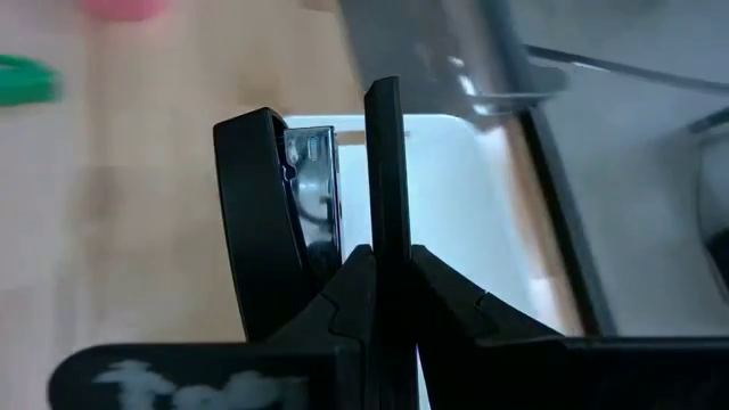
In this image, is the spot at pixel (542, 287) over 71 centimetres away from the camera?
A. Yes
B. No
B. No

